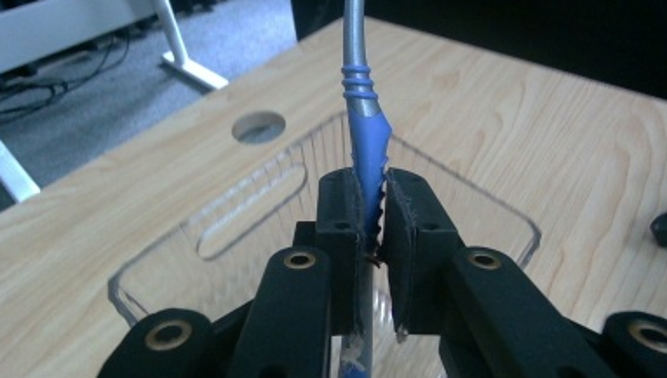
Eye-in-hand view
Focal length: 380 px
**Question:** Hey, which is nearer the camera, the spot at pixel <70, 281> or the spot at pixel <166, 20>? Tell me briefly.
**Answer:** That would be the spot at pixel <70, 281>.

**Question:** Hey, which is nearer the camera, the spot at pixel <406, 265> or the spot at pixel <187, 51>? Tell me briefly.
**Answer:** That would be the spot at pixel <406, 265>.

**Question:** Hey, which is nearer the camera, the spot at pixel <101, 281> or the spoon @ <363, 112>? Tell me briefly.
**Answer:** That would be the spoon @ <363, 112>.

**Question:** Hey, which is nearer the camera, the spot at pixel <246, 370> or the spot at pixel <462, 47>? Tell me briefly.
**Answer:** That would be the spot at pixel <246, 370>.

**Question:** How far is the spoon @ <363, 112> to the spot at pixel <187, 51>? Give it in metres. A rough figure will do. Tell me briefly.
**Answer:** I'd say 1.88 meters.

